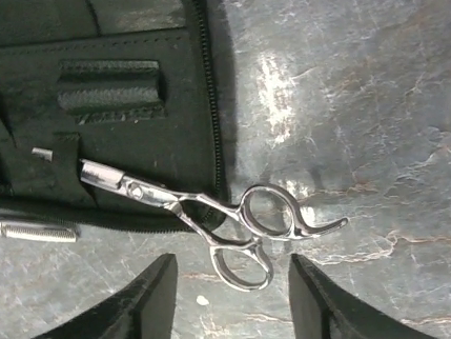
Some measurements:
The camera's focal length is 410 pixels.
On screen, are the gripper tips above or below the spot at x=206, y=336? above
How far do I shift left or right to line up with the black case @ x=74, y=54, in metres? 0.072m left
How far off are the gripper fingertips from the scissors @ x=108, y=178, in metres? approximately 0.088m
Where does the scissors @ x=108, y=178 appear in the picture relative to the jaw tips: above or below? above
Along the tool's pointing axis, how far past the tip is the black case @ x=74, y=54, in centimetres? approximately 9.1cm
